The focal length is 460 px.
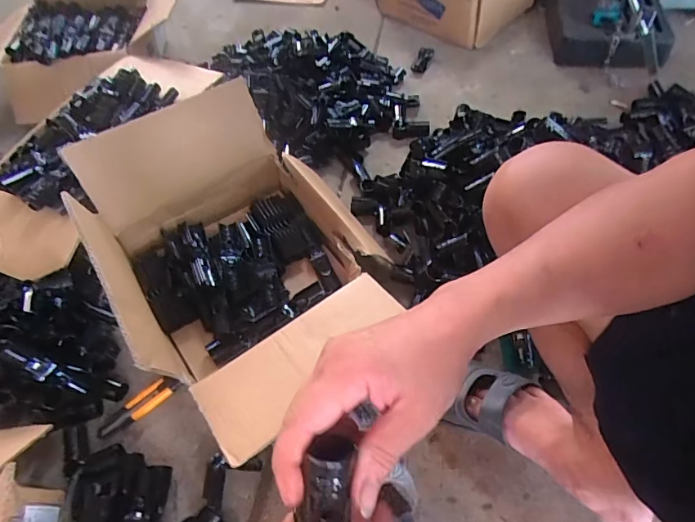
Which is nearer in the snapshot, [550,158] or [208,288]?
[550,158]

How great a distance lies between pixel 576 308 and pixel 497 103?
2.940 ft

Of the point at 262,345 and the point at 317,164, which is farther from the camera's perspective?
the point at 317,164

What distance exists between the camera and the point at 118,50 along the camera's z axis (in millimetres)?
1240

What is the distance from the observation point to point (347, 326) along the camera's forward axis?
2.192 ft

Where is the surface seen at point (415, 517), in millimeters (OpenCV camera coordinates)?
(91, 343, 621)

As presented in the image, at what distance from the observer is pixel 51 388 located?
72.1 centimetres

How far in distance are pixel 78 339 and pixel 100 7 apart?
1.257m

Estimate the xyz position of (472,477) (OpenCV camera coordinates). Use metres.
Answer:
(0.174, 0.302, 0.648)

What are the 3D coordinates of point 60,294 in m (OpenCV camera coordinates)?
(-0.486, 0.057, 0.784)

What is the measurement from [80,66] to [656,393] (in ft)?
4.588

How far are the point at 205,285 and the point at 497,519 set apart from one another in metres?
0.545

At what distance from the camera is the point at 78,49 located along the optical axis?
47.87 inches

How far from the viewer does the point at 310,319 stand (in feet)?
2.196

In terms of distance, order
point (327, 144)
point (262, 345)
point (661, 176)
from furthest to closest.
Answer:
point (327, 144)
point (262, 345)
point (661, 176)

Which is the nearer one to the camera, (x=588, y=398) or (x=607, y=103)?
(x=588, y=398)

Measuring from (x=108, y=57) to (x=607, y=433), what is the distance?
136.4cm

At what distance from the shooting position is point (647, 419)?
0.424 metres

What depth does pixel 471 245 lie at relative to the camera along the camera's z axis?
75.4 centimetres

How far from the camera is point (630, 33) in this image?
43.45 inches

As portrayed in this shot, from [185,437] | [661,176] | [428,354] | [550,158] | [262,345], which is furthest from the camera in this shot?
[185,437]

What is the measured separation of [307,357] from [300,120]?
22.95 inches

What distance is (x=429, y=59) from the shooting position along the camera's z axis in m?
1.185
